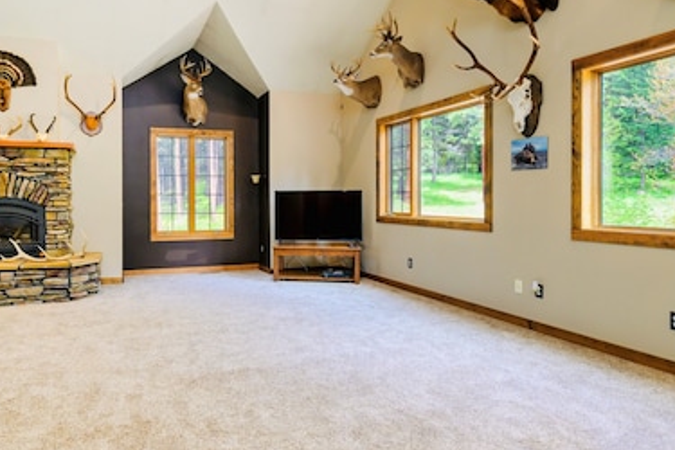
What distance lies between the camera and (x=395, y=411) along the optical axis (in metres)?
2.76

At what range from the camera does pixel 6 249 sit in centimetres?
518

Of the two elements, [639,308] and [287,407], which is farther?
[639,308]

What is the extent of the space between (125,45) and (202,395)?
4.90 metres

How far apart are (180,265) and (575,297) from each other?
5.22 metres

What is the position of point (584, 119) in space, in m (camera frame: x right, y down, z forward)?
(1.90, -0.85, 4.10)

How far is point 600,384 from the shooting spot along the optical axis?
3.37 metres

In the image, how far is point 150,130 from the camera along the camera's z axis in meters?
6.78

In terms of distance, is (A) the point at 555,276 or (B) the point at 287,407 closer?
(B) the point at 287,407

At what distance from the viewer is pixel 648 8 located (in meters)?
3.65

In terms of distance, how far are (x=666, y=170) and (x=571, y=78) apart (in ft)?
3.20

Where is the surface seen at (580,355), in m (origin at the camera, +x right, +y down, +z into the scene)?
(1.75, 0.96, 3.93)

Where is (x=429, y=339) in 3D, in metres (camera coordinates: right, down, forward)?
(0.71, 0.94, 4.16)

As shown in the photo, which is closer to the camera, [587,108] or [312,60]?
[587,108]

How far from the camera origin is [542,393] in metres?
3.16

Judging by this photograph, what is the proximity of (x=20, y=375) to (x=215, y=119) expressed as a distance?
5.12 metres

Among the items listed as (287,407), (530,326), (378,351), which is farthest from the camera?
(530,326)

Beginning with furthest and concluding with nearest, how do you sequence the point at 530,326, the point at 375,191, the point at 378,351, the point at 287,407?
the point at 375,191 → the point at 530,326 → the point at 378,351 → the point at 287,407

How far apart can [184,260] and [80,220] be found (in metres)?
1.78

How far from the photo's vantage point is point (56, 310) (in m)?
4.55

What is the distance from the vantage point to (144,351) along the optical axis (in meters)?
3.46

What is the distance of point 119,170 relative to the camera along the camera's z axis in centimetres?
596

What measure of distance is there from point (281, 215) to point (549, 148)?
11.7 ft
